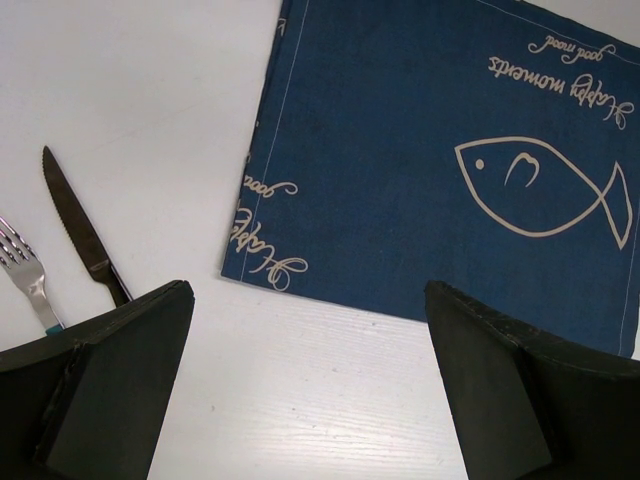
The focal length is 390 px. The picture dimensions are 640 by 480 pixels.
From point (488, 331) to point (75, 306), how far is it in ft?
1.089

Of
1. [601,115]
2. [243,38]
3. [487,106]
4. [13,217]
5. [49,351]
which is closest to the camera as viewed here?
[49,351]

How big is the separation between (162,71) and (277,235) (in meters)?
0.176

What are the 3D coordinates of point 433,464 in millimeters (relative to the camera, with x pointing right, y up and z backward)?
(109, -216, -382)

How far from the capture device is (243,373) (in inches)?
13.63

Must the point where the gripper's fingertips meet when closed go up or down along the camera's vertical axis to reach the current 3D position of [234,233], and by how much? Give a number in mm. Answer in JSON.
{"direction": "up", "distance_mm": 27}

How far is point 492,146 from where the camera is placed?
412 mm

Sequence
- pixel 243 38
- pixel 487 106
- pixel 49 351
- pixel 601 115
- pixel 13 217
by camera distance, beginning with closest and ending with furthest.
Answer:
pixel 49 351 < pixel 13 217 < pixel 243 38 < pixel 487 106 < pixel 601 115

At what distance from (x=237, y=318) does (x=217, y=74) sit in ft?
0.724

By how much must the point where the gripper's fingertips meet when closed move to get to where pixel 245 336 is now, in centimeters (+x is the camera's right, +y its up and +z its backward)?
(-6.3, -6.5, -19.9)

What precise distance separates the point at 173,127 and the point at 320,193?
0.468 feet

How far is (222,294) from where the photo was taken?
1.133 feet

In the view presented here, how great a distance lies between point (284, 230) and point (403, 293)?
131mm

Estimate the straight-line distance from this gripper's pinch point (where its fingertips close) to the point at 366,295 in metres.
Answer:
0.231

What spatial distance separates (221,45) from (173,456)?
14.36 inches

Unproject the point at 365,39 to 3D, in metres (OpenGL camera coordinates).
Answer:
(0.042, 0.204, -0.385)

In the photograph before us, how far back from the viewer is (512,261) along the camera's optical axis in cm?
41.1

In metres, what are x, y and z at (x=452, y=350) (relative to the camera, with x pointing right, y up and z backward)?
(0.041, -0.033, -0.122)

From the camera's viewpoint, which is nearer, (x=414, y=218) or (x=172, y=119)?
(x=172, y=119)

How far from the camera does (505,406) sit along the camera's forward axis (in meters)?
0.086

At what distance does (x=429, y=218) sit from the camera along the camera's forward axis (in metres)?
0.392

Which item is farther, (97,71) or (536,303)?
(536,303)

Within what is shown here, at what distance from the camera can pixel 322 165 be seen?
36.9cm

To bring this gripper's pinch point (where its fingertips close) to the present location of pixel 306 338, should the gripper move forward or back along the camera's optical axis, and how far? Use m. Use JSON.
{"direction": "forward", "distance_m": 0.211}

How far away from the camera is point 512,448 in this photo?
0.273 ft

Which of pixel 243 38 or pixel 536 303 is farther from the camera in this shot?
pixel 536 303

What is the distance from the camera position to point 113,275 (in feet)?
1.064
